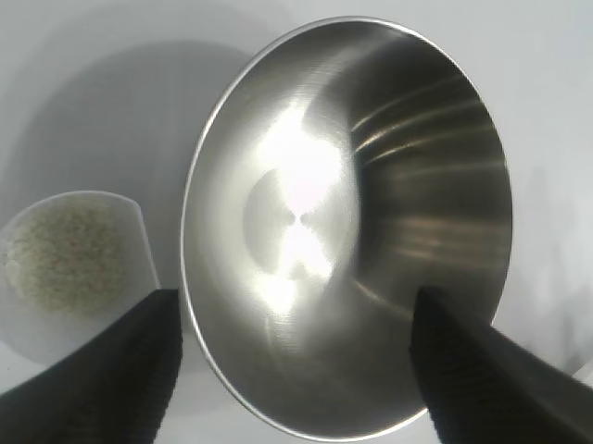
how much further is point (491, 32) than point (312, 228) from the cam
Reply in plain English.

The distance from the camera to point (491, 32) exceeds that to point (312, 228) by 0.07 m.

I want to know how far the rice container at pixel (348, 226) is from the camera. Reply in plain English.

The z-distance from the camera to the rice container at pixel (348, 226) is 0.32 m.

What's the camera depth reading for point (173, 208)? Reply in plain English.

The range from the camera to point (173, 208) is 0.28 m.

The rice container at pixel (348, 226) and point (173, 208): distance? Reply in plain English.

Between the rice container at pixel (348, 226) and point (173, 208), the distance is 0.11 m.

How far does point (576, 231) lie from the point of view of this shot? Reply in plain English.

The depth of point (576, 231) is 0.44 m.

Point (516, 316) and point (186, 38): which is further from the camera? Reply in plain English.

For point (516, 316) versus point (186, 38), the deeper object is point (516, 316).

